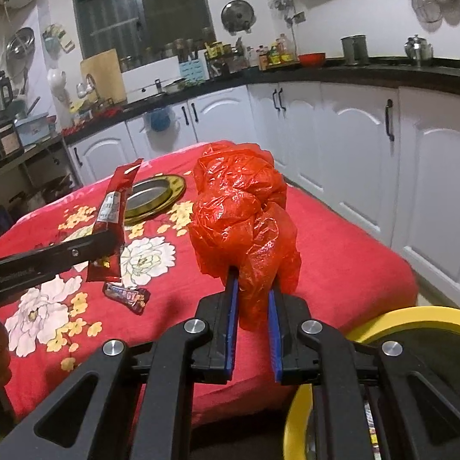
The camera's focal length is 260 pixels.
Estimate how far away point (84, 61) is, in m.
1.520
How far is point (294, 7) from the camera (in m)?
1.557
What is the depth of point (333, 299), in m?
0.238
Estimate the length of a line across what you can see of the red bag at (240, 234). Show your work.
True size ≈ 4.9 cm
Endpoints: (193, 245), (293, 223)
Apparent size = √((293 - 193)² + (245 - 223)²) = 102 px
